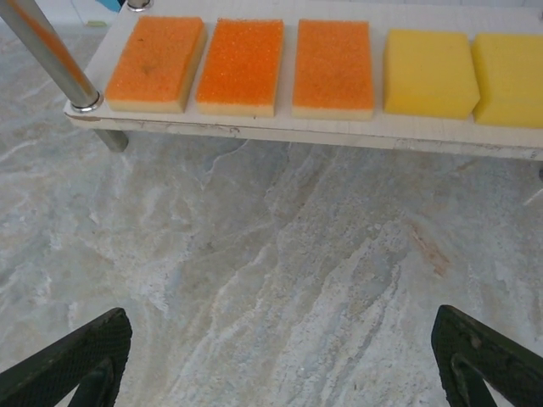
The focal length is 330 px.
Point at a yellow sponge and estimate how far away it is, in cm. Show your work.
Pixel: (430, 80)
Opposite edges: (384, 71), (474, 76)
Size in the image = √((474 − 384)² + (76 − 71)²) = 90 px
Real size ≈ 7.3 cm
Distance from the camera = focal length × real size / size in the image = 330 × 7.3 / 90 = 26.8 cm
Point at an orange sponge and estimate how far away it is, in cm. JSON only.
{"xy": [155, 69], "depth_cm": 30.1}
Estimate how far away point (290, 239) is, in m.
0.31
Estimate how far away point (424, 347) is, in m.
0.26
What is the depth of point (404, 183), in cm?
33.2
